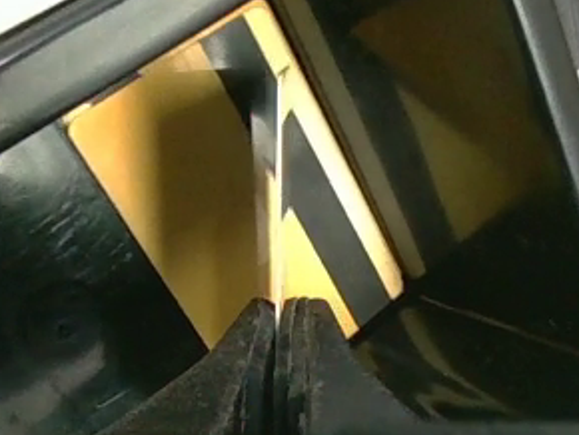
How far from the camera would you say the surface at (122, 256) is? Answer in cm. 17.7 centimetres.
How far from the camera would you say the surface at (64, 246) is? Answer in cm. 17.1 centimetres.
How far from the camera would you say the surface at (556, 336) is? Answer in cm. 16.7 centimetres.
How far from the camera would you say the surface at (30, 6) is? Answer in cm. 8.9 centimetres.
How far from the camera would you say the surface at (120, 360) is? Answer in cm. 17.9 centimetres.
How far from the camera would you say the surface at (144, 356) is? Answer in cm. 18.2 centimetres.
